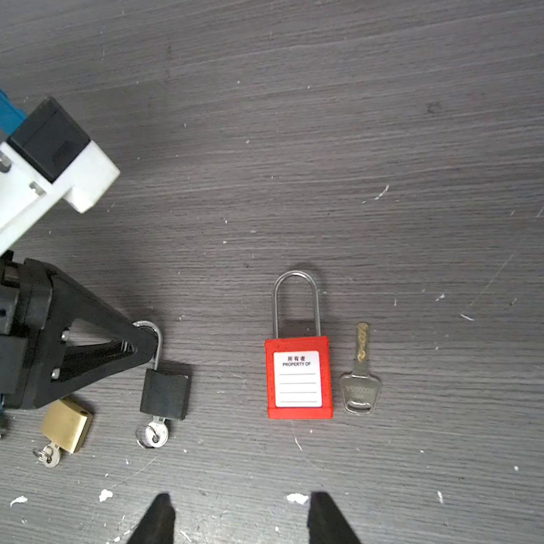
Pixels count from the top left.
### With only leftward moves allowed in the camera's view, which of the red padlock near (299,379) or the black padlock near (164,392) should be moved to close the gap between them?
the red padlock

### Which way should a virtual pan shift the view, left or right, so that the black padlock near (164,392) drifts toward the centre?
left

